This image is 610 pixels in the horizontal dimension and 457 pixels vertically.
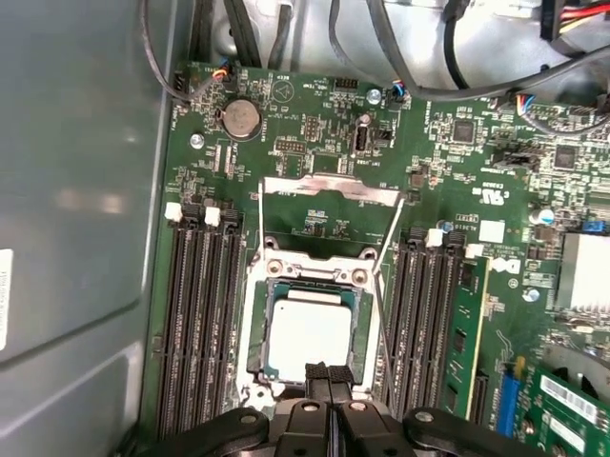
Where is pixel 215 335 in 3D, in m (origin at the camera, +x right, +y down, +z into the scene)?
(-0.050, 0.057, 0.210)

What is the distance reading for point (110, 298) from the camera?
0.559 ft

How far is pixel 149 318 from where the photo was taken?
212 mm

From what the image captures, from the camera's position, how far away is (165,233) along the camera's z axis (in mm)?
209

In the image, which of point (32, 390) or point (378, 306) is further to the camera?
point (378, 306)

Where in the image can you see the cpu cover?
[329,188]

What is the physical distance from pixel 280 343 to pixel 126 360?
8.4 cm

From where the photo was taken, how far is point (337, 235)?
0.210 m

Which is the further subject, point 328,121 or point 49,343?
point 328,121

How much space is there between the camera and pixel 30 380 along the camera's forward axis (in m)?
0.124

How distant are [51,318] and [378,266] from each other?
146mm

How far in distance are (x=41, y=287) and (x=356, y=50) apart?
0.656 feet

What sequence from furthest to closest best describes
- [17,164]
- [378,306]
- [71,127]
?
[378,306] > [71,127] > [17,164]

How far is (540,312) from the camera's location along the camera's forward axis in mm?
210

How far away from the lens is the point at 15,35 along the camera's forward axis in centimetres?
10.3

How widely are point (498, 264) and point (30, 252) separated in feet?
0.709

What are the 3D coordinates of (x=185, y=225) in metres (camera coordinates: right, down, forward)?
(-0.064, -0.005, 0.201)

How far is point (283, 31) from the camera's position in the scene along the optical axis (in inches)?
8.66
